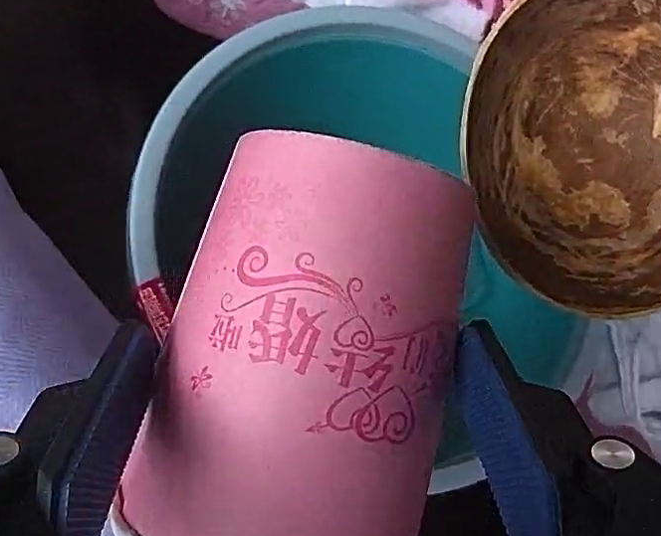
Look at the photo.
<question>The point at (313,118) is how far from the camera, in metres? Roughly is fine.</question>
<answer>Its depth is about 0.35 metres.</answer>
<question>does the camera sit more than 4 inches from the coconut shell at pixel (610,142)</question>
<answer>yes</answer>
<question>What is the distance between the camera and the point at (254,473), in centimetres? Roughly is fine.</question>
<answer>Its depth is about 10 centimetres.</answer>
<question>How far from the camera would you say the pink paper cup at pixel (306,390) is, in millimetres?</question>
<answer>Roughly 99 millimetres from the viewpoint.</answer>
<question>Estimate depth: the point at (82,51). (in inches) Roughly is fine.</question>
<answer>I'd say 30 inches.</answer>
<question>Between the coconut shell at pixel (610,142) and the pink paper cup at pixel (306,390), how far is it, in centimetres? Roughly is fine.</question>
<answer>I get 13 centimetres.</answer>
